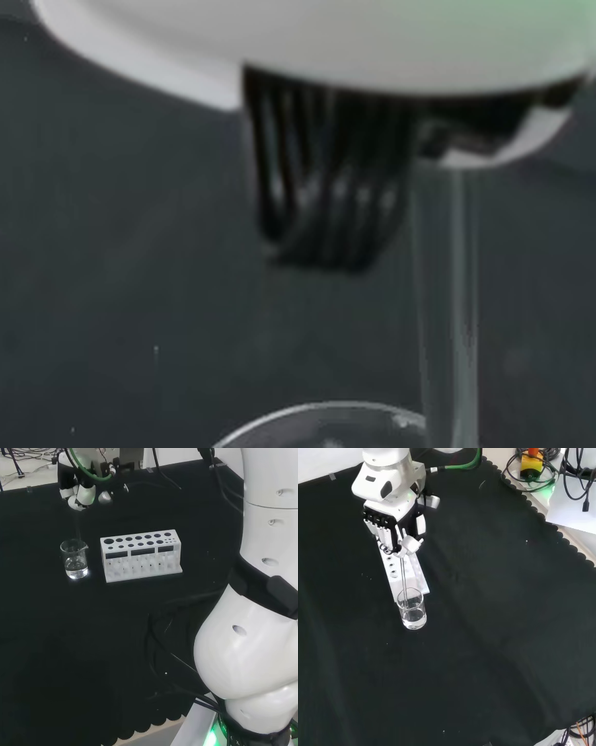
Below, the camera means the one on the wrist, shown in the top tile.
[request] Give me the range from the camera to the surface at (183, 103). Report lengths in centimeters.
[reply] ~50.7 cm.
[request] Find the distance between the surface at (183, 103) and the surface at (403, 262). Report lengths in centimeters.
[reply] ~12.9 cm.
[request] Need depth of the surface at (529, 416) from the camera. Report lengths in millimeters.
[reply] ~376 mm.
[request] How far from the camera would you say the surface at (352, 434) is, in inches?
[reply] ~10.0 in.
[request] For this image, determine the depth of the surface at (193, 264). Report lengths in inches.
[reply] ~17.2 in.
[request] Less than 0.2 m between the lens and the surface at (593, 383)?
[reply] Nope.
